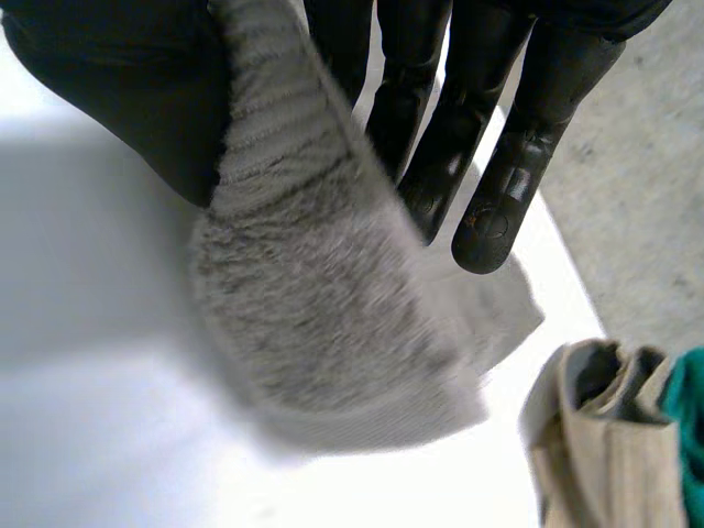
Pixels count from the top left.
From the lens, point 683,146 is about 0.522m away.
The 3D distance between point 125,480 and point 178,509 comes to 0.016m.
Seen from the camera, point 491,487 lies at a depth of 0.227m.
